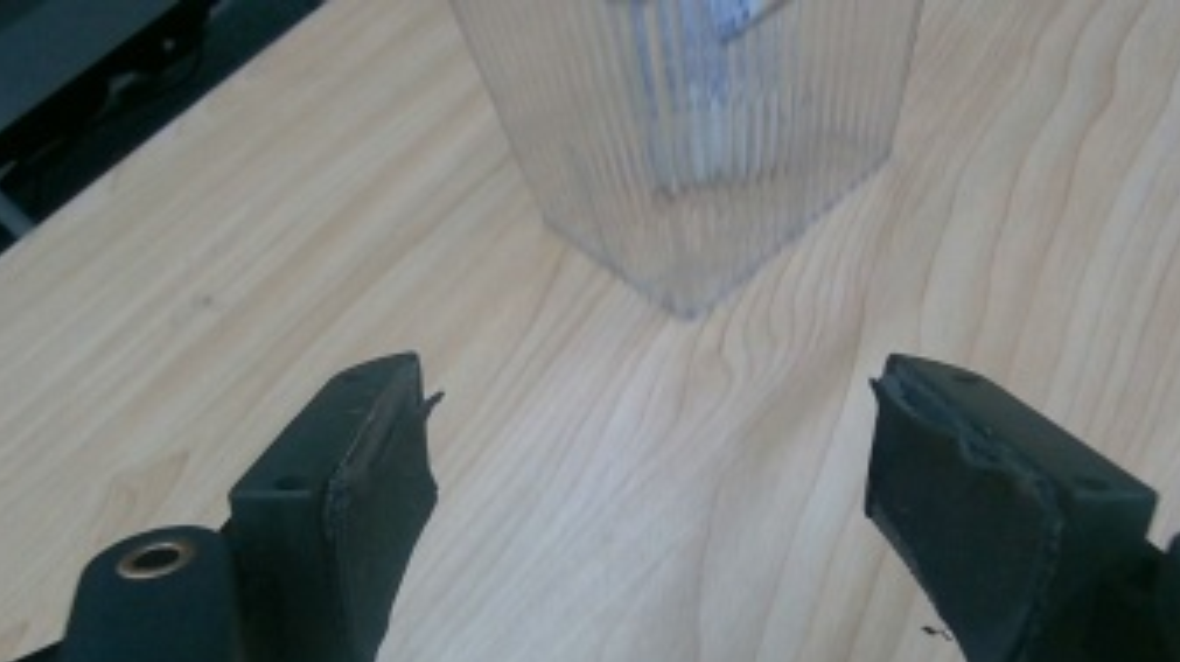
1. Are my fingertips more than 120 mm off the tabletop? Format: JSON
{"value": false}
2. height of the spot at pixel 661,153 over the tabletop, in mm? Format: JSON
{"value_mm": 61}
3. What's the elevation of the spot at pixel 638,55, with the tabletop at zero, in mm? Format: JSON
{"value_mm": 88}
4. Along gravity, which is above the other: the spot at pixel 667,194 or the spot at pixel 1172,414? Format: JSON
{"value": "spot at pixel 667,194"}
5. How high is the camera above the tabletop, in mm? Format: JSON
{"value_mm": 183}
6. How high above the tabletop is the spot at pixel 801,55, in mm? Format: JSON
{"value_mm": 65}
